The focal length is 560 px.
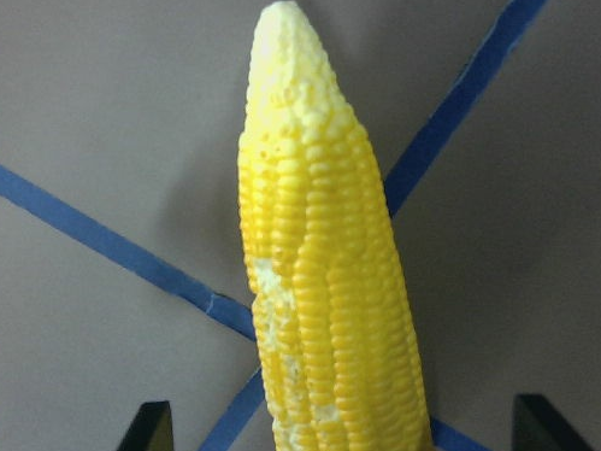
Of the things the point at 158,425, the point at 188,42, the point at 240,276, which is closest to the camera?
the point at 158,425

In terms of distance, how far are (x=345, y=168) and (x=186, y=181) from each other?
64 millimetres

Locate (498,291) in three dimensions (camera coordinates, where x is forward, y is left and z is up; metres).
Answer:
(0.201, -0.070, -0.023)

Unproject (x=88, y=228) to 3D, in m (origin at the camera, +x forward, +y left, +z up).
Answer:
(0.194, 0.074, -0.001)

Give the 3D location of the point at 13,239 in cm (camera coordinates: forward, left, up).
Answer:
(19.5, 10.1, -0.5)

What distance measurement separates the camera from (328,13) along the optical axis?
0.574ft

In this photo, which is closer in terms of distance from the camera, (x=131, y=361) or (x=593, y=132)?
(x=593, y=132)

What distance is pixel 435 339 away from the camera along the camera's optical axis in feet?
0.677

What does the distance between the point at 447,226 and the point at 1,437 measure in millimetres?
188

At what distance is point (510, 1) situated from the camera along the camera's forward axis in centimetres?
17.4

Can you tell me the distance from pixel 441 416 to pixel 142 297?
121mm

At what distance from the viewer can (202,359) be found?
0.209 metres

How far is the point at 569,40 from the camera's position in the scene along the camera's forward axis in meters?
0.177

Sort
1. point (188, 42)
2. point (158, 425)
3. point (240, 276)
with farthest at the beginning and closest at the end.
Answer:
point (240, 276), point (188, 42), point (158, 425)

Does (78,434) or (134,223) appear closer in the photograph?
(134,223)

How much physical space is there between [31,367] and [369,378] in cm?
13.1

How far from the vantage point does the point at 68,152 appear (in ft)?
0.613

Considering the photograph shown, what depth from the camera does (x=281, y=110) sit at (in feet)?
0.494

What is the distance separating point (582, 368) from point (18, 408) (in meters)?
0.214

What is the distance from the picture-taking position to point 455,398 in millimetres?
213

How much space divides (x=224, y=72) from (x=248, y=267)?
2.50 inches

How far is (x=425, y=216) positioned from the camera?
193mm

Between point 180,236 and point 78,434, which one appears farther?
point 78,434
